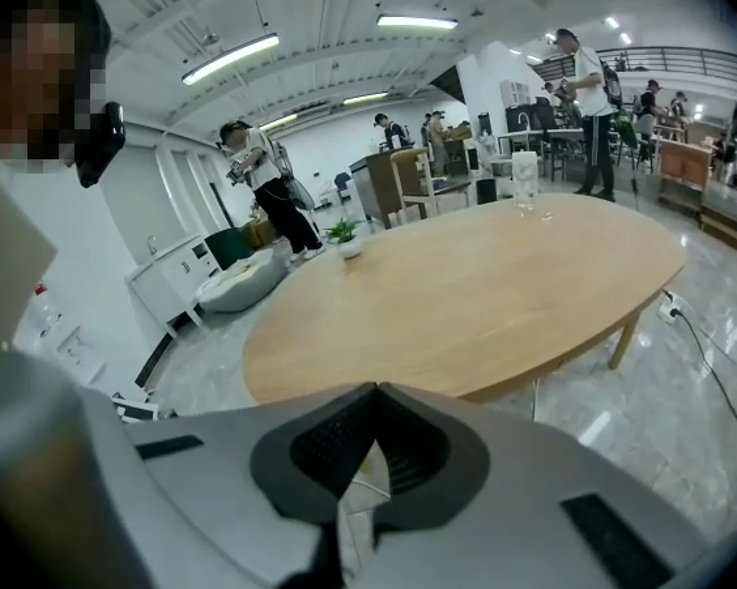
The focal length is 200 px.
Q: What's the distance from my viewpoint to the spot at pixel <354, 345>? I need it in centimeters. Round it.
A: The spot at pixel <354, 345> sits about 24 cm away.
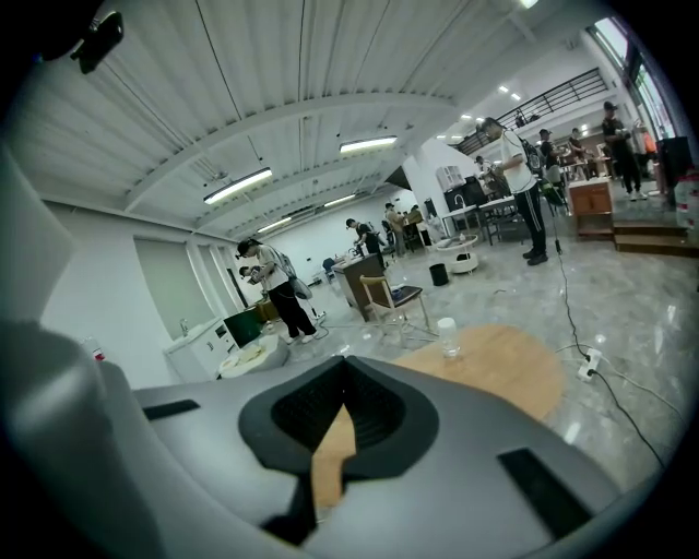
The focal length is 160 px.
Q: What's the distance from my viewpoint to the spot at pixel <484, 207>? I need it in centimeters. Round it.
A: The spot at pixel <484, 207> sits about 238 cm away.
